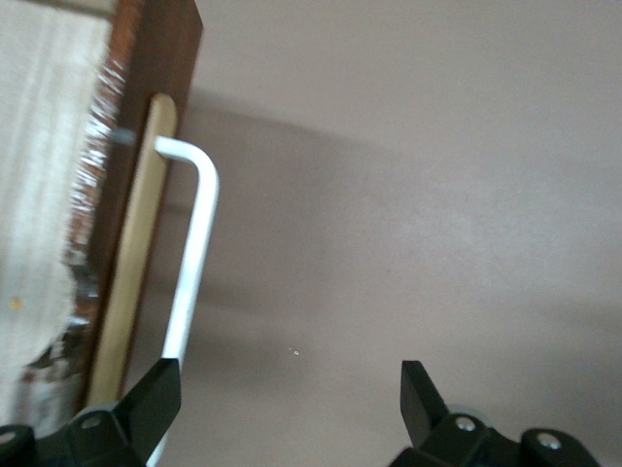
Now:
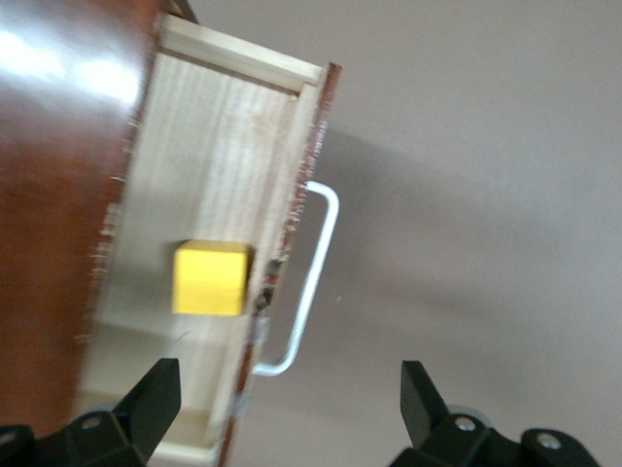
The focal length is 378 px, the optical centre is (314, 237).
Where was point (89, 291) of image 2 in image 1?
out of view
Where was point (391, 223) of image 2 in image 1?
[361, 236]
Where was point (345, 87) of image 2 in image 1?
[280, 63]
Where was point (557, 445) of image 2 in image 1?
on the gripper
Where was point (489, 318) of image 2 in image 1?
[527, 366]
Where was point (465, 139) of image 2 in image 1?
[450, 115]
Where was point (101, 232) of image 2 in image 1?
out of view
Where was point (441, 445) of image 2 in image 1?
on the gripper
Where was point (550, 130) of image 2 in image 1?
[568, 92]
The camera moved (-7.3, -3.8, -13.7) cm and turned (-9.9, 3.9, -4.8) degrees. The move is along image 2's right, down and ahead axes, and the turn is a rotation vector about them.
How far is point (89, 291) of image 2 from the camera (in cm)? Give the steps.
In image 1: out of view, so can't triangulate
Depth ~ 23.7 cm
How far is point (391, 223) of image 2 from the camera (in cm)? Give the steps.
In image 1: (361, 236)
Lens distortion: small
Without the rotation = (361, 236) rotated by (9.9, -3.9, 4.8) degrees = (338, 173)
Disparity in x = 338 - 391 = -53 px
Pixels from centre = 338 - 314 = 24 px
Depth = (focal length * move right - pixels from centre * move ahead) / disparity = (378 * (-7.3) - 24 * (-13.7)) / (-53) = (-2759.4 - (-328.8)) / (-53) = -2430.6 / (-53) = 45.9 cm
